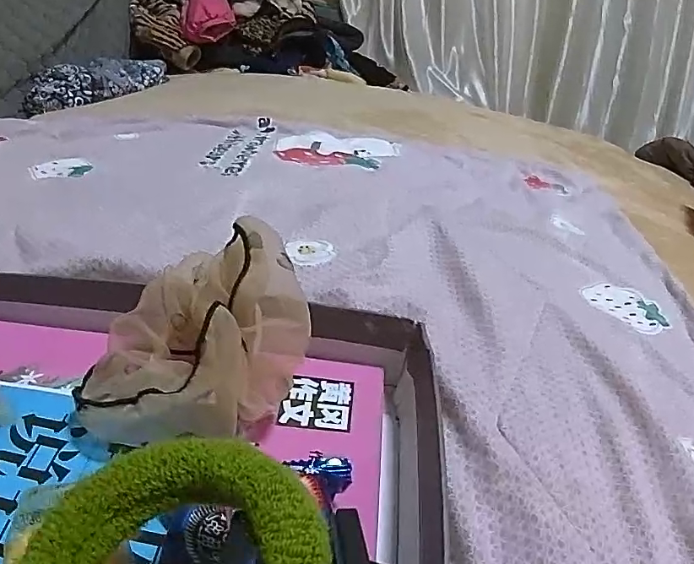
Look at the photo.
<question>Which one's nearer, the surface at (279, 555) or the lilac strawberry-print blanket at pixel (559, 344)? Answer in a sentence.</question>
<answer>Of the two, the surface at (279, 555) and the lilac strawberry-print blanket at pixel (559, 344), the one nearest the camera is the surface at (279, 555).</answer>
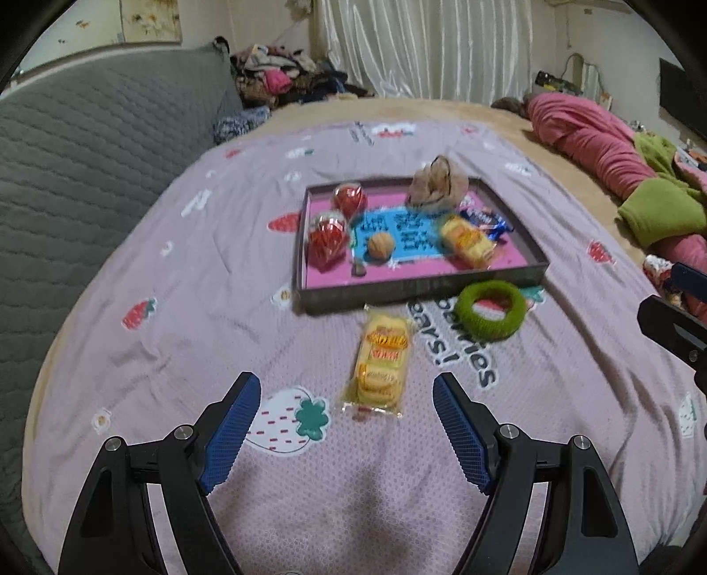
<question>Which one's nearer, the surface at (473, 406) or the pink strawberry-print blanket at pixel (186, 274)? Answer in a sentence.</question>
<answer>Of the two, the surface at (473, 406) and the pink strawberry-print blanket at pixel (186, 274), the one nearest the camera is the surface at (473, 406).</answer>
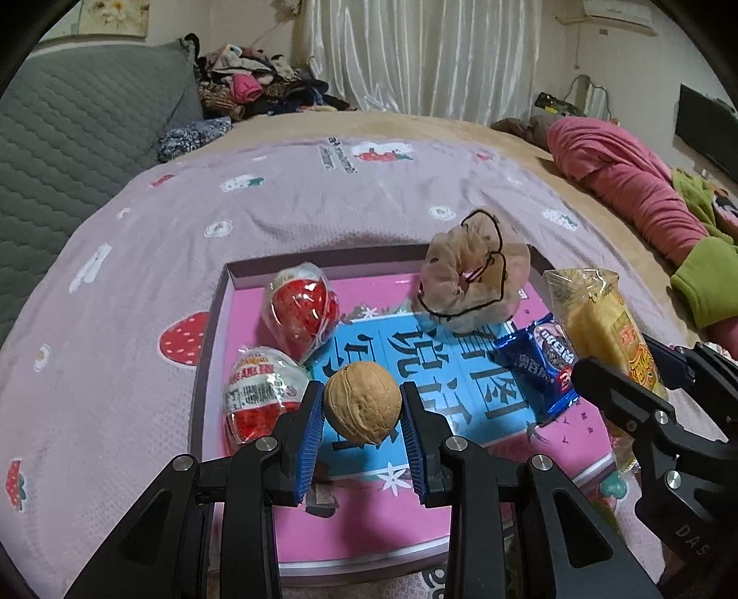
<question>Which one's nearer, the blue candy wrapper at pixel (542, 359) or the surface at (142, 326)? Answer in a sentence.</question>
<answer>Of the two, the blue candy wrapper at pixel (542, 359) and the surface at (142, 326), the one nearest the camera is the blue candy wrapper at pixel (542, 359).</answer>
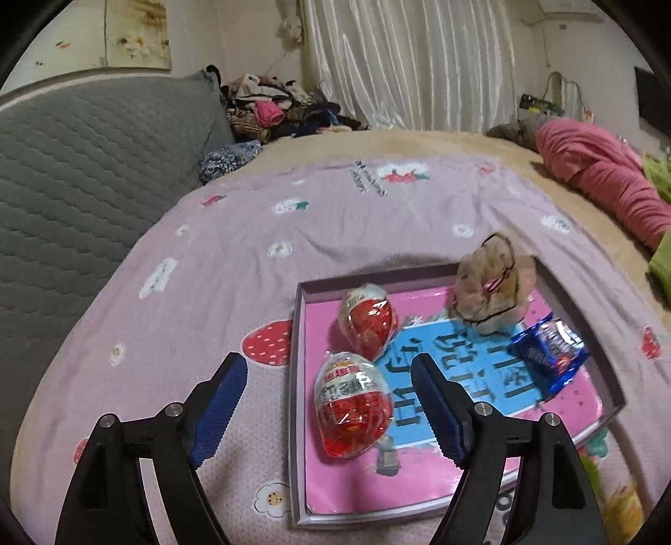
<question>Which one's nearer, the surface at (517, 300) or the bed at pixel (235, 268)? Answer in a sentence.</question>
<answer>Of the two, the surface at (517, 300) and the bed at pixel (235, 268), the one nearest the camera is the surface at (517, 300).</answer>
